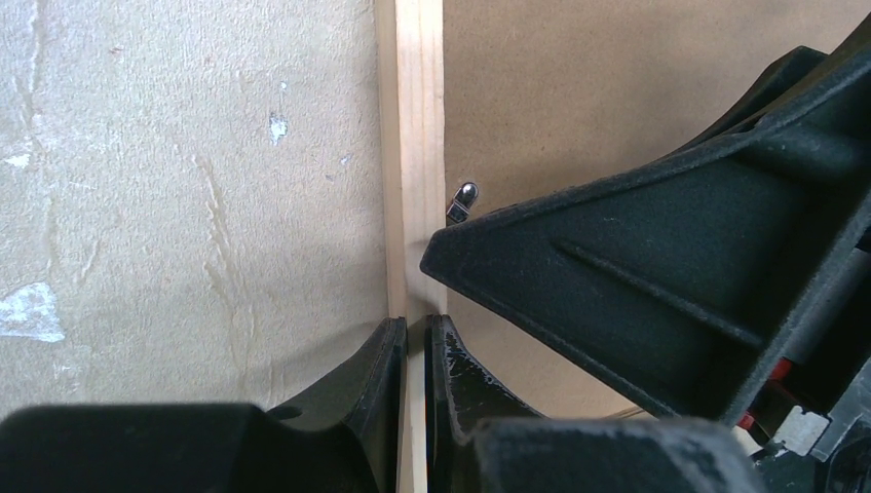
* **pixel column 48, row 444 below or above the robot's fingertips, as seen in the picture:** below
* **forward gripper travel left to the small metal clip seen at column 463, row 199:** 39 millimeters
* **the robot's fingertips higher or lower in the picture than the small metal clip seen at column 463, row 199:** lower
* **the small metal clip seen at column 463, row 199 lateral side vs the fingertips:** right
